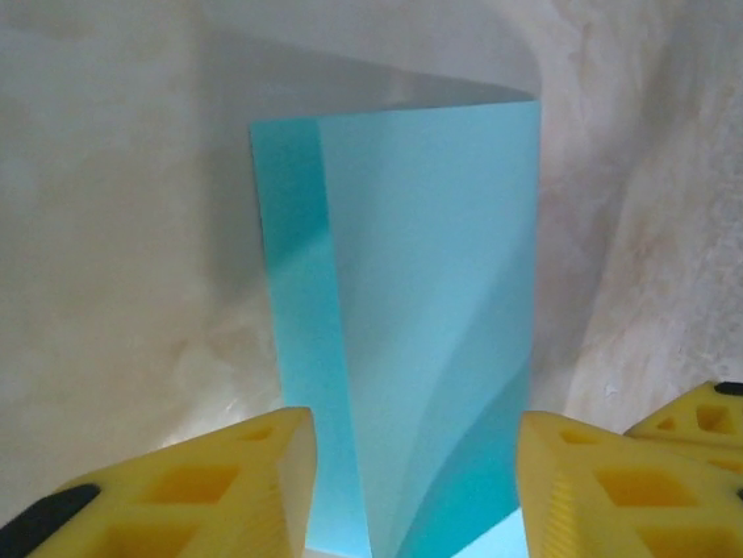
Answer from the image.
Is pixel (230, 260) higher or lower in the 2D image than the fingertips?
higher
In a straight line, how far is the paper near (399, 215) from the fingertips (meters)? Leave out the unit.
0.043
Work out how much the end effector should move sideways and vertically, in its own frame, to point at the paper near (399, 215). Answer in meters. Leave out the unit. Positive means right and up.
(-0.004, 0.031)
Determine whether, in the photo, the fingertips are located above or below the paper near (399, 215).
below
